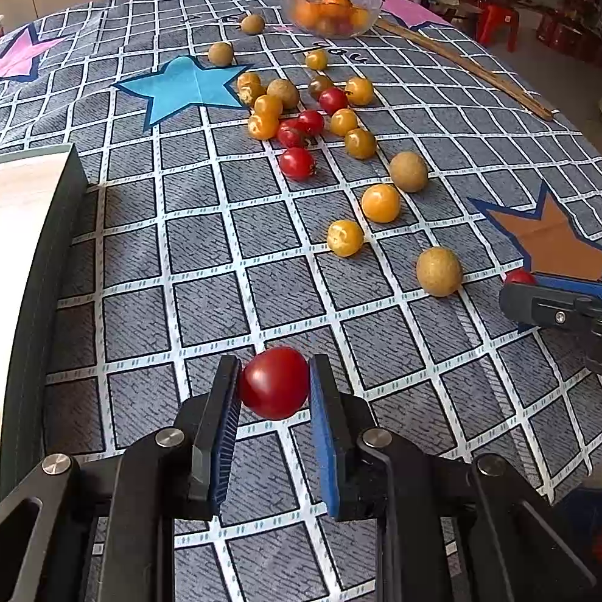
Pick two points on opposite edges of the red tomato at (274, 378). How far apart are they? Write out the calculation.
Actual span ≈ 2.3 cm
Endpoints: (274, 347), (274, 419)
Span in pixels = 419 - 347 = 72 px
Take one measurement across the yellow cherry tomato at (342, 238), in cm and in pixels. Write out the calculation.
Actual span ≈ 2.0 cm
Endpoints: (326, 238), (363, 238)
Span in pixels = 363 - 326 = 37 px
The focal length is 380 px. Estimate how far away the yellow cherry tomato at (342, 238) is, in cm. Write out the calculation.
Distance = focal length · actual span / span in pixels = 380 · 2.0 / 37 = 20.5 cm
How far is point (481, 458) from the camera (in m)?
0.066
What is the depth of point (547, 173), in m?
0.270
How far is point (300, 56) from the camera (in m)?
0.346
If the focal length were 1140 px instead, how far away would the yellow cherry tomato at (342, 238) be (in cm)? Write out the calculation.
Distance = focal length · actual span / span in pixels = 1140 · 2.0 / 37 = 61.6 cm
